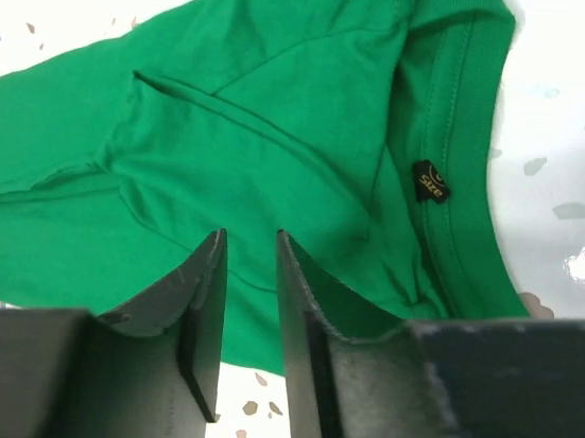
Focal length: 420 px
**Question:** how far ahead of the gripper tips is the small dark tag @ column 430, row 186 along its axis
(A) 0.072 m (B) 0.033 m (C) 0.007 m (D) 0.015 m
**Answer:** (B)

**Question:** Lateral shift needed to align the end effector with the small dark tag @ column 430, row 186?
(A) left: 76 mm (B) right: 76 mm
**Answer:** (B)

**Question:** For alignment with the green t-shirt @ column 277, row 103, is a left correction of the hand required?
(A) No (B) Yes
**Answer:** (A)

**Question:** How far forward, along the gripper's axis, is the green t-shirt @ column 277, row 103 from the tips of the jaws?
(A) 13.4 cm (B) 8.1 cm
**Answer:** (B)

